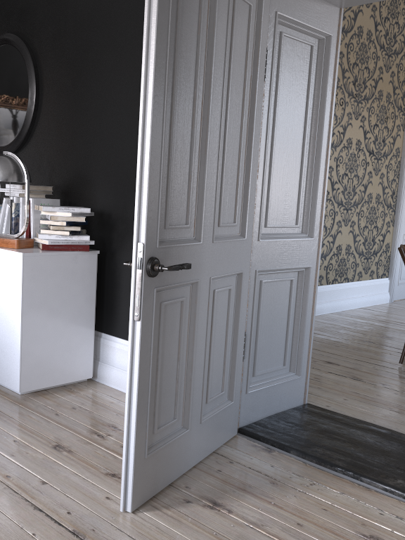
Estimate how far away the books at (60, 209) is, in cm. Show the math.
Edges: (36, 209), (90, 211)
True span ≈ 34.4 cm
Span in the image = sqrt((90 - 36)^2 + (211 - 209)^2) = 54 px
Focal length ≈ 620 px
Depth = focal length * true span / span in the image = 620 * 34.4 / 54 = 395.0 cm
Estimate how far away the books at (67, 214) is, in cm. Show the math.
Edges: (40, 214), (94, 215)
True span ≈ 34.4 cm
Span in the image = sqrt((94 - 40)^2 + (215 - 214)^2) = 54 px
Depth = focal length * true span / span in the image = 620 * 34.4 / 54 = 395.0 cm
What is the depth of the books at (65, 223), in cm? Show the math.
Edges: (40, 220), (85, 223)
True span ≈ 29.2 cm
Span in the image = sqrt((85 - 40)^2 + (223 - 220)^2) = 45 px
Depth = focal length * true span / span in the image = 620 * 29.2 / 45 = 402.3 cm
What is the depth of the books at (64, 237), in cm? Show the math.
Edges: (37, 236), (89, 237)
True span ≈ 33.5 cm
Span in the image = sqrt((89 - 37)^2 + (237 - 236)^2) = 52 px
Depth = focal length * true span / span in the image = 620 * 33.5 / 52 = 399.4 cm
